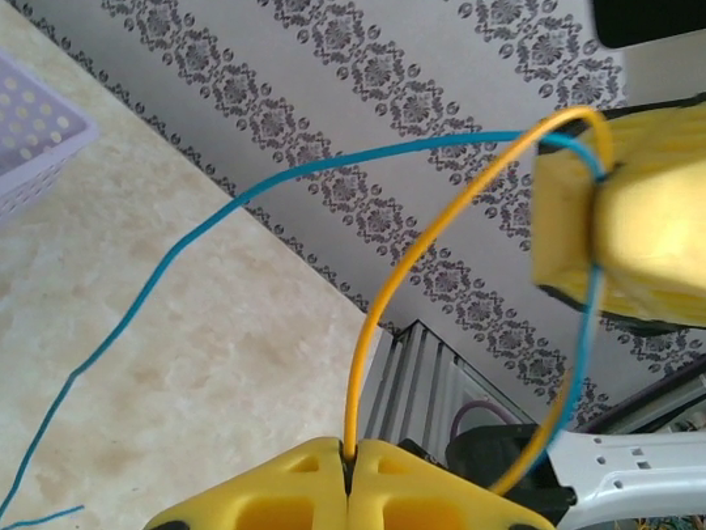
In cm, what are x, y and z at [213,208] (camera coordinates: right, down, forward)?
(-15.4, -6.2, 56.9)

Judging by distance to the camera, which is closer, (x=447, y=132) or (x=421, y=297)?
(x=447, y=132)

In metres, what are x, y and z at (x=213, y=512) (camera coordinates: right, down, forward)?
(-0.018, 0.032, 0.065)

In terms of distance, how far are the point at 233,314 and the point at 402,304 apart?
0.283 metres

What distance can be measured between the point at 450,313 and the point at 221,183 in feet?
1.150

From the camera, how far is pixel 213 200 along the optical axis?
579 mm

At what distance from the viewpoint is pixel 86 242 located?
1.387 feet

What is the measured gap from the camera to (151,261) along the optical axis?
1.498 feet

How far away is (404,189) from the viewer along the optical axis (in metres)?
0.632

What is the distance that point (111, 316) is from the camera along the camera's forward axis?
39.2cm

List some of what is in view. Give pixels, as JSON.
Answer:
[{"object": "blue wire", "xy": [262, 186]}]

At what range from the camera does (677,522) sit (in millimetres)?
649

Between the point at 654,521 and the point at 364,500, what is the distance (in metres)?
0.774

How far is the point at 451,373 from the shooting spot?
0.671 metres

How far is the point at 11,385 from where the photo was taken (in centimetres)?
31.1

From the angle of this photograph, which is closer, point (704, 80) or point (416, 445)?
point (704, 80)

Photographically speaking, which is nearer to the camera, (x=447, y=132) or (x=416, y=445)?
(x=416, y=445)

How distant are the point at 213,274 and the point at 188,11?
325 millimetres
